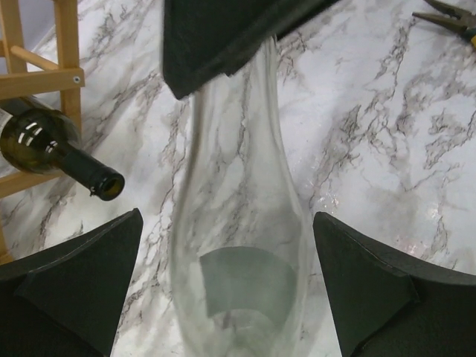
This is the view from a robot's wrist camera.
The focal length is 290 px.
Prompt: Would pushing the bottle @ (40, 140) toward the gripper mean moving it rightward in the camera's view?
A: no
B: yes
Response: B: yes

Prompt: Which of the gripper's sides, left or right, faces the bottle @ (40, 140) from the wrist camera's view?
A: right
B: left
Response: B: left

